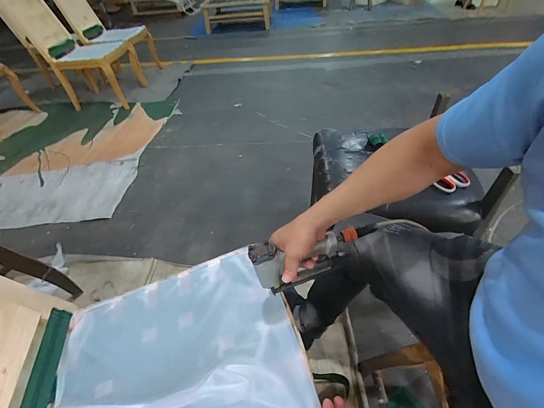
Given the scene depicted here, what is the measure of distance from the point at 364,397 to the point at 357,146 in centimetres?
78.5

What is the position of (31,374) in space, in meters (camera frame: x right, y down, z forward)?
(-0.424, 0.299, 0.472)

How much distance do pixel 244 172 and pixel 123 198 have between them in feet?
2.295

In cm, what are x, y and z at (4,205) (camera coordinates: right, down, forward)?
(-149.6, 0.8, 147.8)

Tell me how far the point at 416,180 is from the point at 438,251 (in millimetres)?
156

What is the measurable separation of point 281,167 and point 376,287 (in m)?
1.091

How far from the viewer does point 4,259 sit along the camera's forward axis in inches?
33.32

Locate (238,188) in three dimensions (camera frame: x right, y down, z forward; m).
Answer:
(-0.184, -0.088, 1.436)

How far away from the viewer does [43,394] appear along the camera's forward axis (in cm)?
47.8

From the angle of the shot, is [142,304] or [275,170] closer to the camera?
[142,304]

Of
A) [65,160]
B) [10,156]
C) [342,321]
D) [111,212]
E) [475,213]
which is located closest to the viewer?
[475,213]

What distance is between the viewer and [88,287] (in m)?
1.101

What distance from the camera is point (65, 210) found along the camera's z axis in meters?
1.430

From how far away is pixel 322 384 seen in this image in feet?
2.619

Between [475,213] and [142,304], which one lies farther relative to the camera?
[475,213]

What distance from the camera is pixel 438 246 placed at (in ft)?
1.559

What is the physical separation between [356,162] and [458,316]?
51.1 centimetres

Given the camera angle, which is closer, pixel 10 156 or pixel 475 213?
pixel 475 213

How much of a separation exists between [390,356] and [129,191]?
1.489 metres

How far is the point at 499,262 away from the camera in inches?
14.09

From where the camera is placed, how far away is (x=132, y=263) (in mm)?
1144

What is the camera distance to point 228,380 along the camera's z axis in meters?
0.467

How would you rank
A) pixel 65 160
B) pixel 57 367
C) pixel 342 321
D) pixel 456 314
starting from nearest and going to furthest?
1. pixel 456 314
2. pixel 57 367
3. pixel 342 321
4. pixel 65 160
